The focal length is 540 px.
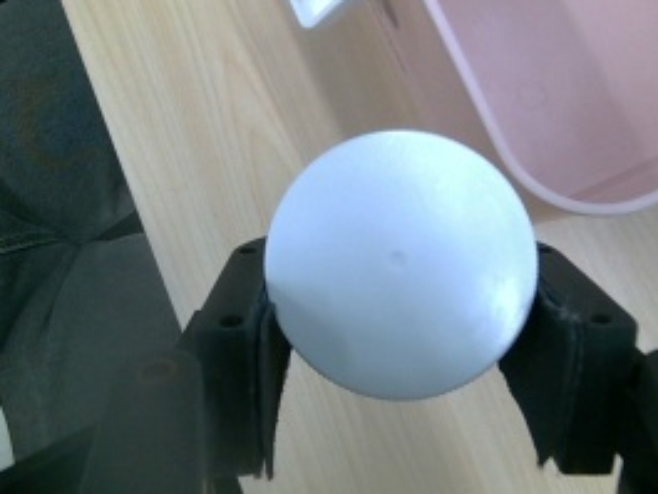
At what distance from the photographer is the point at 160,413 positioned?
62 mm

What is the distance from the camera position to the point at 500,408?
0.25 meters

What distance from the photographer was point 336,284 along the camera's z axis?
0.272 feet

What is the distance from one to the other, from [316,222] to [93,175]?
0.35 m

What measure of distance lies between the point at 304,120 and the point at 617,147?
146 mm

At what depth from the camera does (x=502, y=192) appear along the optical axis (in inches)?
3.21

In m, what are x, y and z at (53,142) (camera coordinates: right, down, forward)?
(-0.189, -0.072, 0.373)

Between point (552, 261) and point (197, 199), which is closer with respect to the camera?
point (552, 261)

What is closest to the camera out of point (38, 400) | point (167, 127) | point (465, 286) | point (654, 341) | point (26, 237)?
point (465, 286)

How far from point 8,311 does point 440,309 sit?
0.36m

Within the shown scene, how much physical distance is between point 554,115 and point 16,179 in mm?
344

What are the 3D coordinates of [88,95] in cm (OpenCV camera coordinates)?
(-16.4, -10.3, 37.0)

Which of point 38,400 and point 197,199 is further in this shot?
point 38,400

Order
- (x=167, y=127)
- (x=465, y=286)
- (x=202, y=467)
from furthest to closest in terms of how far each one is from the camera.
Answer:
(x=167, y=127) → (x=465, y=286) → (x=202, y=467)

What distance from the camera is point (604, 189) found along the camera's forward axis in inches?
9.50

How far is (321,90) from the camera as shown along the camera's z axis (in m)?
0.26

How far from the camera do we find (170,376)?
0.07 metres

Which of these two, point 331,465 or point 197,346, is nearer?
point 197,346

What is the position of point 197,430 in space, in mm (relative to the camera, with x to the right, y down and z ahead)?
(-14, 20, 59)

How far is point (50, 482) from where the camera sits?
0.202 ft

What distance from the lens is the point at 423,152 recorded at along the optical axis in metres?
0.08

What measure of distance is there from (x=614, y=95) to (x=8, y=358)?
1.246ft

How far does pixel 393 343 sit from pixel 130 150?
0.772 feet
